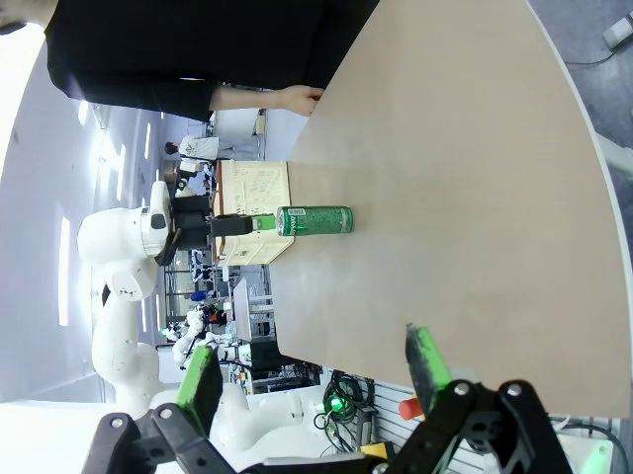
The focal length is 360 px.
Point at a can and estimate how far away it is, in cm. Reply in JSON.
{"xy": [315, 220], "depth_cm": 62.2}
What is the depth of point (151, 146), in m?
5.37
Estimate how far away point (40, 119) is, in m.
2.56
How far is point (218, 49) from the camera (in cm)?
71.0
